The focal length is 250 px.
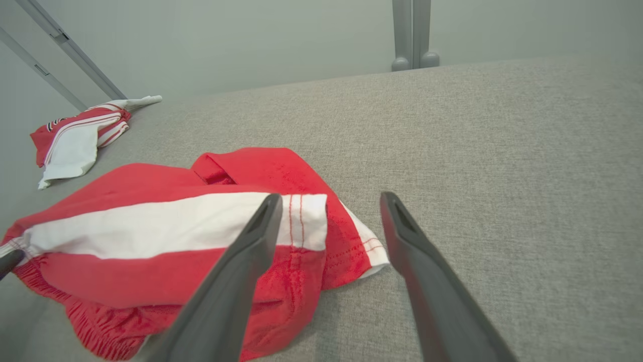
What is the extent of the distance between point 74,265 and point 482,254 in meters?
0.26

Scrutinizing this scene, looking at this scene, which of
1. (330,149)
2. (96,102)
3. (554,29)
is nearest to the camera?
(330,149)

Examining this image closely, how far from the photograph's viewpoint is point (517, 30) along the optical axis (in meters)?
0.48

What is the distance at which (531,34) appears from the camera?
18.77 inches

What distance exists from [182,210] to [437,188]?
0.17 metres

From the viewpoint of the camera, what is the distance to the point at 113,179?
0.18 meters

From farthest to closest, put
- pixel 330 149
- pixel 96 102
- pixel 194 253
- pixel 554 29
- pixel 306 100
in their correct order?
pixel 96 102, pixel 554 29, pixel 306 100, pixel 330 149, pixel 194 253

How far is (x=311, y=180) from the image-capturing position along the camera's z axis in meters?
0.18

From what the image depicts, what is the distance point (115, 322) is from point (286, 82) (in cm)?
65.2

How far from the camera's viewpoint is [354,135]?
0.802ft

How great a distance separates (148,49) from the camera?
711 millimetres

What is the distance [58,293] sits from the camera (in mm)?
170

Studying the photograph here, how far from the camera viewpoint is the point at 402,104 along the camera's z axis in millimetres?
261

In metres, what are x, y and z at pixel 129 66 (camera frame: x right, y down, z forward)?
(-0.623, -0.366, 0.779)

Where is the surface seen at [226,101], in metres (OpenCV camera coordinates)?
(-0.149, -0.122, 0.385)

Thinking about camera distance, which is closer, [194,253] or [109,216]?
[194,253]

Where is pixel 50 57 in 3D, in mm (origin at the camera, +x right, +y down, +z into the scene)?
(-839, -378, 715)

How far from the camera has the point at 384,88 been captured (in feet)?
0.98

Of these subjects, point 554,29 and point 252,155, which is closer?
point 252,155

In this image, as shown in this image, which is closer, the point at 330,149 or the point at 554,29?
the point at 330,149

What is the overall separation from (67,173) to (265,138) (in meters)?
0.32

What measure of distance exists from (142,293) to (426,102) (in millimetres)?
278

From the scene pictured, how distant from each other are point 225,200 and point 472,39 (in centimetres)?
60.8
